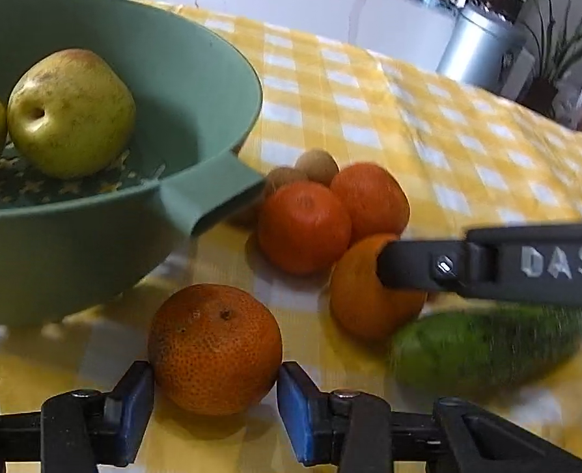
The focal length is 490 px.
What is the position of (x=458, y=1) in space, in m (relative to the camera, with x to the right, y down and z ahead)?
(0.699, -0.935, 1.714)

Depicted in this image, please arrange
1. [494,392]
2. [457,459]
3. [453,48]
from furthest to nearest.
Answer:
[453,48]
[494,392]
[457,459]

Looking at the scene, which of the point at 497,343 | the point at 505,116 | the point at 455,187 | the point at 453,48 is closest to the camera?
the point at 497,343

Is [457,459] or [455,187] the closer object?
[457,459]

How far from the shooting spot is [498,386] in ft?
0.71

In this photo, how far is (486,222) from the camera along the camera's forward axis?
339mm

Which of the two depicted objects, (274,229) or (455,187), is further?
(455,187)

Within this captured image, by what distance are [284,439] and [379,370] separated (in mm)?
59

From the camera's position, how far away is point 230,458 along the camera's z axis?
6.22 inches

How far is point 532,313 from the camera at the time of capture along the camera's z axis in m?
0.21

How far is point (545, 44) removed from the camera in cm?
182.1

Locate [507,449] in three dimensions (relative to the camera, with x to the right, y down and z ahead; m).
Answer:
(0.043, 0.039, 0.080)

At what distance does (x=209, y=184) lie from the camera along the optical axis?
13.0cm

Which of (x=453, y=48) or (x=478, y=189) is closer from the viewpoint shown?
(x=478, y=189)

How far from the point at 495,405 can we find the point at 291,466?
0.347ft

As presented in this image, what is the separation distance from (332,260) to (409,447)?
0.442 ft

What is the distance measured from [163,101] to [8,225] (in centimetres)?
15.8

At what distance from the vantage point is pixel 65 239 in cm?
11.7

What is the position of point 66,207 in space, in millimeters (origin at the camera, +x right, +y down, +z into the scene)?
(-54, -7, 108)

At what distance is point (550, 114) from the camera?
1936 mm

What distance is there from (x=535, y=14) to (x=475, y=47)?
688 mm

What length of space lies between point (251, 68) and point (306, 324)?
0.375ft

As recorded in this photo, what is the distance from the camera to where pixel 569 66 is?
178.5cm
